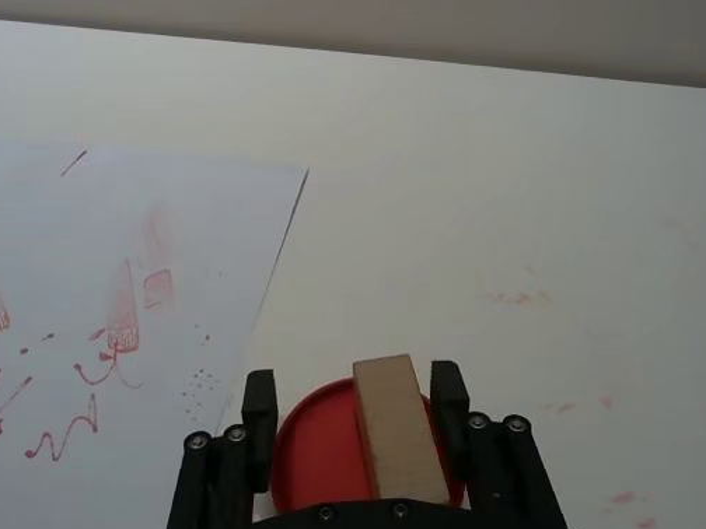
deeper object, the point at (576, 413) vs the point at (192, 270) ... point at (192, 270)
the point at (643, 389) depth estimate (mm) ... 216
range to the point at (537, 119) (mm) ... 312
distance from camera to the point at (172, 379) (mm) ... 216
